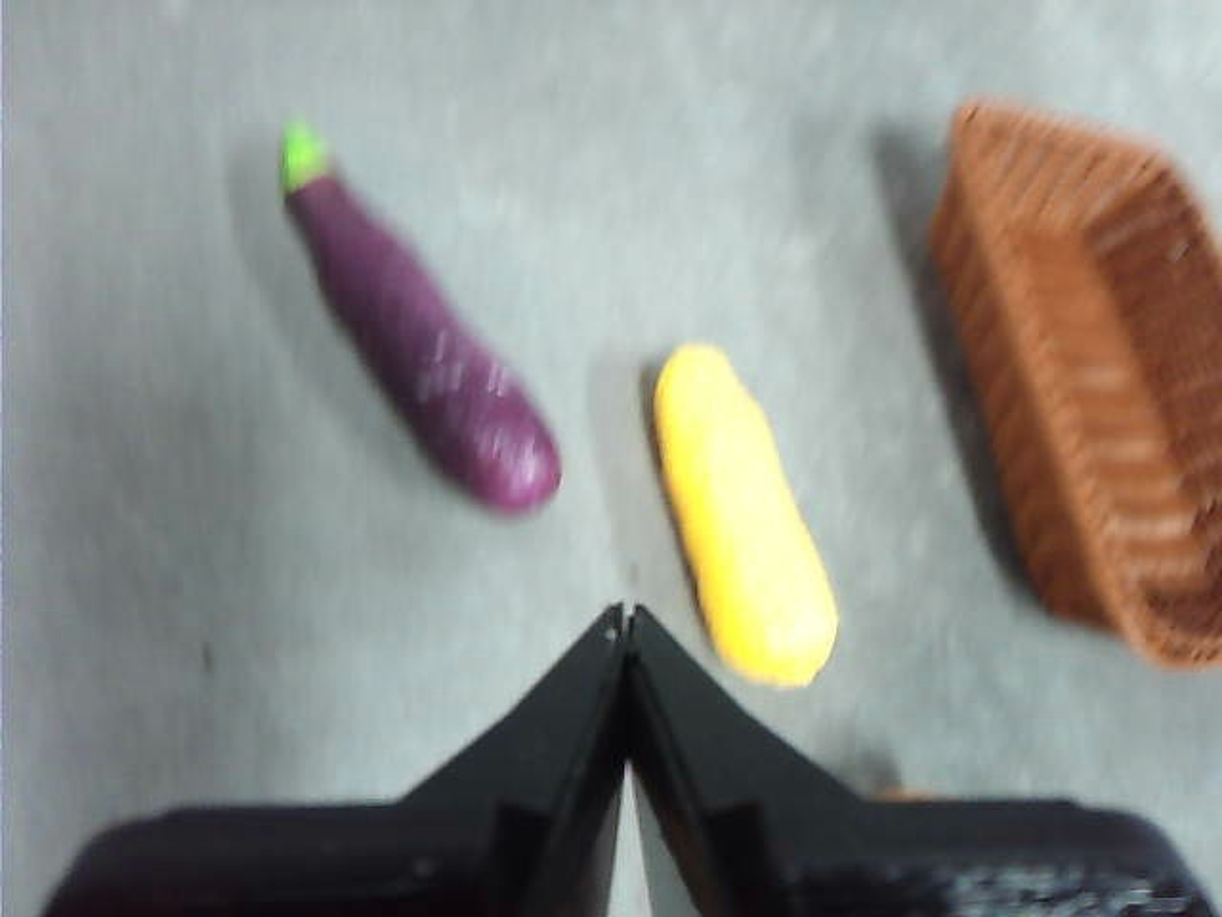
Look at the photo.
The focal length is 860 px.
**Question:** camera to the wicker basket at [1075, 253] distance pls
Report lengths in mm.
**Answer:** 523 mm

**Question:** camera to the purple eggplant at [461, 400] distance pls
Report lengths in mm.
**Answer:** 288 mm

**Question:** Hey, how wide's the purple eggplant at [461, 400]? Report lengths in mm.
**Answer:** 34 mm

